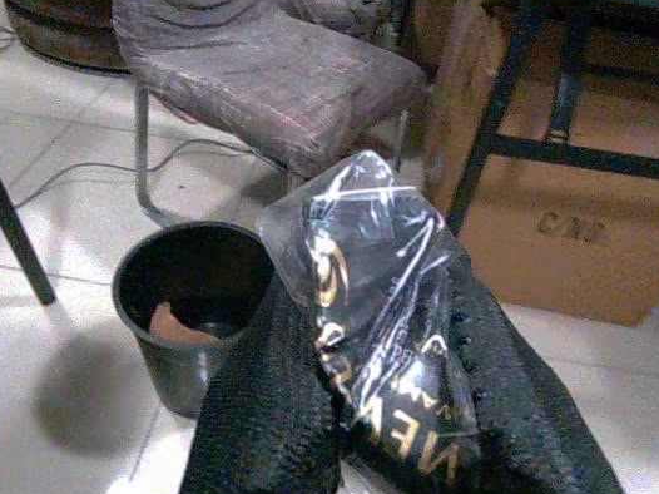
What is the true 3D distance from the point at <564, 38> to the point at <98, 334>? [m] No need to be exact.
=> 0.90 meters
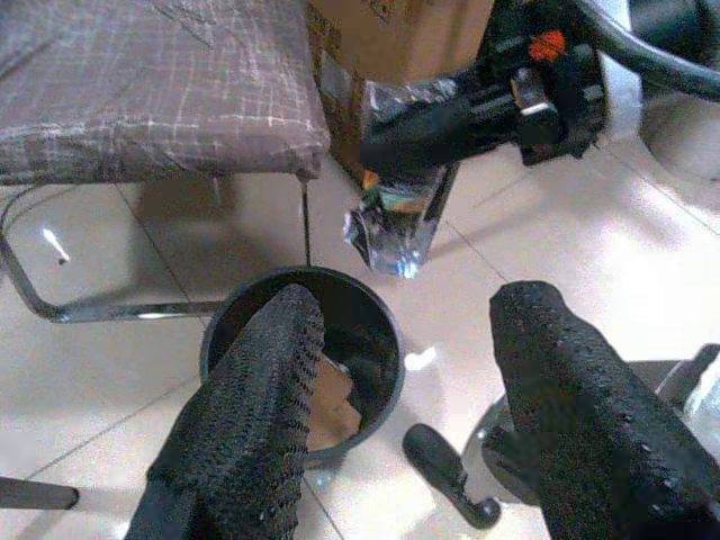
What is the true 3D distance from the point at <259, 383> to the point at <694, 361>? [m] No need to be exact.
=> 0.30 meters
